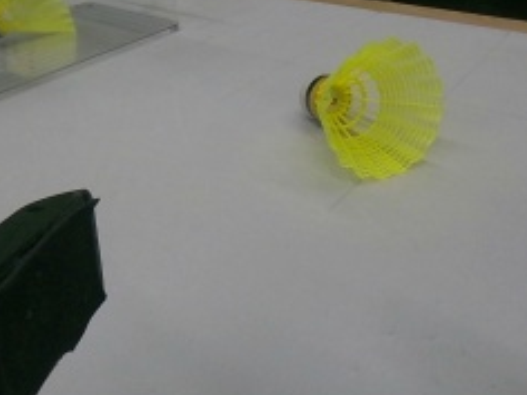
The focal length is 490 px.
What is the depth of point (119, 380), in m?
0.154
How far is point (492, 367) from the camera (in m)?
0.154
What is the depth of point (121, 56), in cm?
38.4
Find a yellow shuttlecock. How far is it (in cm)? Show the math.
Location: (374, 101)
Edge pixels: (351, 56), (416, 161)
Size in the image = √((416 − 351)² + (161 − 56)²) = 123 px
Real size ≈ 6.0 cm
Distance from the camera = focal length × real size / size in the image = 490 × 6.0 / 123 = 23.9 cm
